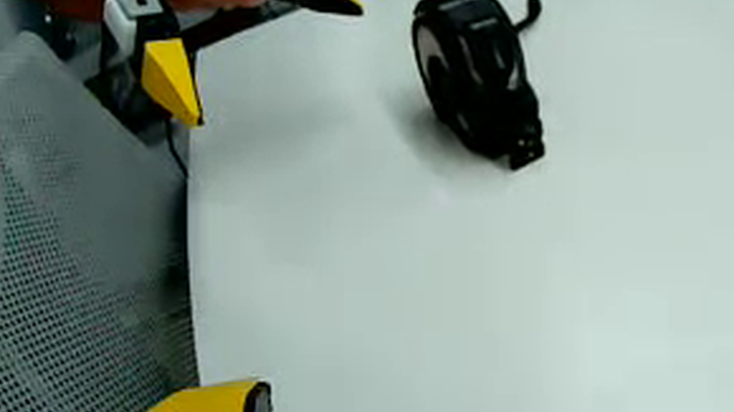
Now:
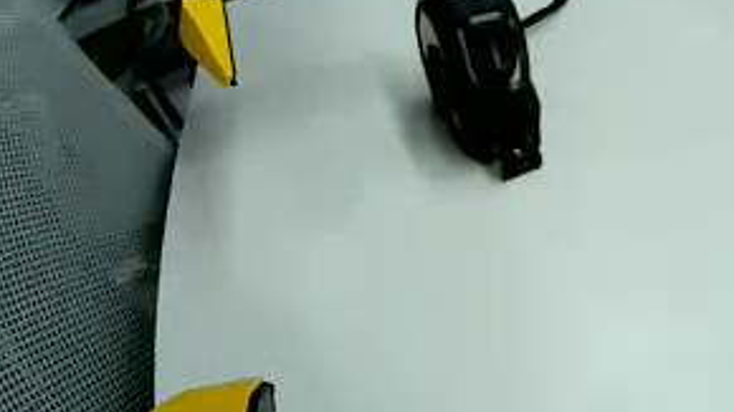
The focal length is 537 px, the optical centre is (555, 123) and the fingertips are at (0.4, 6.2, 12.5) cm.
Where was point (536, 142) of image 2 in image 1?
[538, 133]
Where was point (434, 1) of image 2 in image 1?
[433, 14]
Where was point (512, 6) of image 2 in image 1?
[505, 13]
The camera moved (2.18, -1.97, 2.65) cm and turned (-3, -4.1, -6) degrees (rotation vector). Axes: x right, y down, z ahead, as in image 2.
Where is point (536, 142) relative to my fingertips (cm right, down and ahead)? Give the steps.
Same point in image 1: (538, 133)
Lens distortion: small
Without the rotation = (538, 133) rotated by (3, 4.1, 6) degrees = (577, 105)
Shift in x = 577 - 536 = 41 px
Pixels from centre = 577 - 555 = 22 px
Depth = (focal length · move right - pixels from centre · move ahead) / shift = (537 · 2.18 - 22 · 2.65) / 41 = (1170.66 - 58.3) / 41 = 1112.36 / 41 = 27.1 cm
Right of the camera = (x - centre x) · depth / focal length = (536 - 555) · 27.1 / 537 = -1.0 cm
Down from the camera = (y - centre y) · depth / focal length = (142 - 123) · 27.1 / 537 = 1.0 cm
From the fingertips = (right, down, depth) - fingertips = (-1.0, 1.0, 27.1) - (0.4, 6.2, 12.5) = (-1.4, -5.2, 14.6) cm
Would closing now pinch that exact spot? no
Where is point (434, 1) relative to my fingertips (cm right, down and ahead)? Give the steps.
Same point in image 1: (433, 14)
Lens distortion: small
Without the rotation = (433, 14) rotated by (3, 4.1, 6) degrees = (485, -24)
Shift in x = 485 - 434 = 51 px
Pixels from centre = 485 - 555 = -70 px
Depth = (focal length · move right - pixels from centre · move ahead) / shift = (537 · 2.18 - (-70) · 2.65) / 51 = (1170.66 - (-185.5)) / 51 = 1356.16 / 51 = 26.6 cm
Right of the camera ≈ -6.3 cm
Down from the camera ≈ -6.3 cm
From the fingertips = (right, down, depth) - fingertips = (-6.3, -6.3, 26.6) - (0.4, 6.2, 12.5) = (-6.7, -12.5, 14.1) cm
Would closing now pinch that exact spot? no
